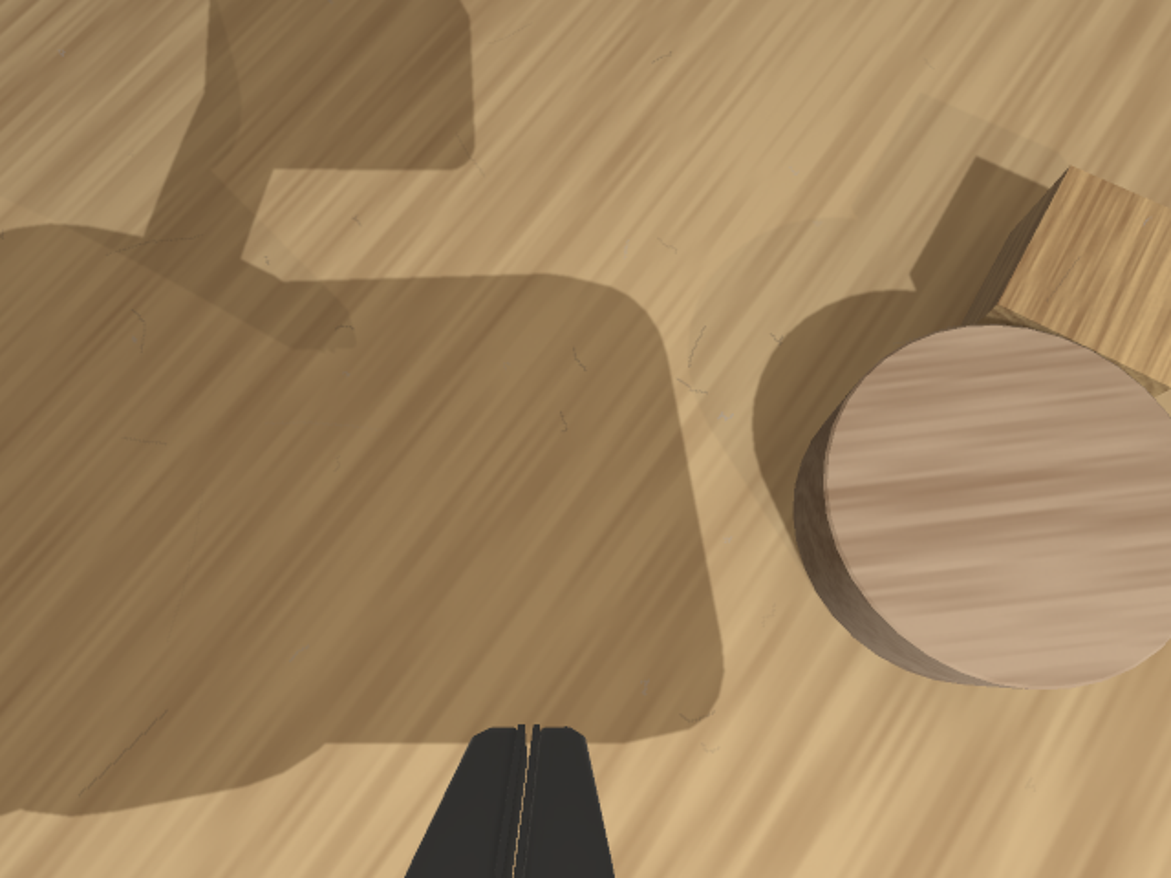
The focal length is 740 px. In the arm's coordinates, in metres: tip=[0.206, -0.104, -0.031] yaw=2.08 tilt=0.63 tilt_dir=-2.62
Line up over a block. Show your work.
Block: at (1089, 275)
Spot straight below the gripper: (566, 711)
Error right in the image ≈ 0.092 m
Error up in the image ≈ 0.070 m
Image right, in the arm's axes = (cos(yaw), sin(yaw)) = (cos(2.08), sin(2.08)) = (-0.487, 0.873)
Image up, in the arm's axes = (-sin(yaw), cos(yaw)) = (-0.873, -0.487)
Move = error right × image right + error up × image up = 0.092 × (-0.487, 0.873) + 0.070 × (-0.873, -0.487) = (-0.106, 0.046) m
New position = tip + move = (0.206, -0.104) + (-0.106, 0.046) = (0.100, -0.058) m
Length of the move = √((-0.106)² + 0.046²) = 0.116 m
Lined up to begin with (within 0.02 m)? 0.116 ≥ 0.02, so no
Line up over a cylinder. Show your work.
Cylinder: at (994, 511)
Spot straight below the gripper: (566, 711)
Error right in the image ≈ 0.068 m
Error up in the image ≈ 0.030 m
Image right, in the arm's axes = (cos(yaw), sin(yaw)) = (cos(2.08), sin(2.08)) = (-0.487, 0.873)
Image up, in the arm's axes = (-sin(yaw), cos(yaw)) = (-0.873, -0.487)
Move = error right × image right + error up × image up = 0.068 × (-0.487, 0.873) + 0.030 × (-0.873, -0.487) = (-0.059, 0.045) m
New position = tip + move = (0.206, -0.104) + (-0.059, 0.045) = (0.147, -0.059) m
Length of the move = √((-0.059)² + 0.045²) = 0.074 m
Lined up to begin with (within 0.02 m)? 0.074 ≥ 0.02, so no
